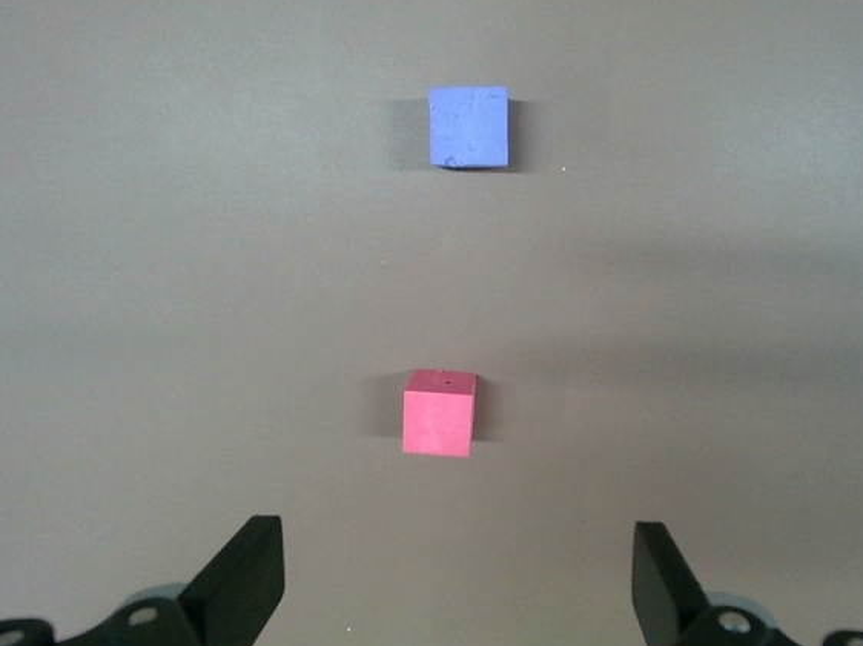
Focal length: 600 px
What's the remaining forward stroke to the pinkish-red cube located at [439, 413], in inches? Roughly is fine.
Close to 14 in.
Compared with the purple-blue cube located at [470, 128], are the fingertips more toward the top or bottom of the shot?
The fingertips are nearer the bottom of the shot than the purple-blue cube located at [470, 128].
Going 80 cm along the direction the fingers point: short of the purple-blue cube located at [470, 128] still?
Nope.
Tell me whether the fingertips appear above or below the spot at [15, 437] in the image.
The fingertips appear below the spot at [15, 437] in the image.
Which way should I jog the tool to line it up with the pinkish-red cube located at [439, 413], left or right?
Left, no doubt.
